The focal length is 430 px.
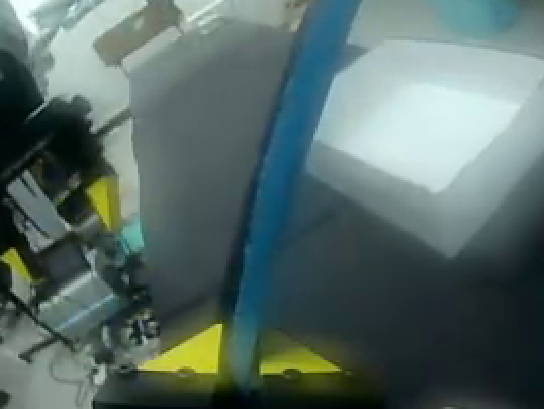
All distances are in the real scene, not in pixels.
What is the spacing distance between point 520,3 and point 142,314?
119.58 inches

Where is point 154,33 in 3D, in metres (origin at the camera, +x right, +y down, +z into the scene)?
(-1.122, -1.637, 3.767)

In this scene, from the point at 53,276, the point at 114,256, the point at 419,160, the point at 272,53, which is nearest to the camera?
the point at 419,160

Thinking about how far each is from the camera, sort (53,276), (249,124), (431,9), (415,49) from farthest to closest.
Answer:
(431,9) > (53,276) > (249,124) > (415,49)

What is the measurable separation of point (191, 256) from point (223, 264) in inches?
3.53

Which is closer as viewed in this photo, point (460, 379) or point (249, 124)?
point (460, 379)

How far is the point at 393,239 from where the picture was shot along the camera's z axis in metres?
0.537

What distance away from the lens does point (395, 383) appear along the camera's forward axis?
39.3cm

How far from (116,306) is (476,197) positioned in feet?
6.005

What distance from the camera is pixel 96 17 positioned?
3667 mm

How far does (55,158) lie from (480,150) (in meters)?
0.421

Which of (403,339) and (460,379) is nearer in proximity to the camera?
(460,379)

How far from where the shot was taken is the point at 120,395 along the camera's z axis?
0.072m

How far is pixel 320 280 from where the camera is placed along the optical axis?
1.802 ft

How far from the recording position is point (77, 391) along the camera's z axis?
1.721 m

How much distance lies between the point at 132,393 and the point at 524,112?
51.9 cm

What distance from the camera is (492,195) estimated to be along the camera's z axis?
0.464 metres

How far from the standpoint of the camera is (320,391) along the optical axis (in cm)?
8.2

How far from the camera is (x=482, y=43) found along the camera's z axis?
7.423ft

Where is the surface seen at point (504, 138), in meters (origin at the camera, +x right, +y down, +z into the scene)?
(0.271, -0.071, 0.439)

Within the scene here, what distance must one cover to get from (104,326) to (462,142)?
194.8 cm

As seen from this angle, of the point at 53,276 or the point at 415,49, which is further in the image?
the point at 53,276

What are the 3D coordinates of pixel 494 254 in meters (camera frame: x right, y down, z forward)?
(0.253, 0.060, 0.437)
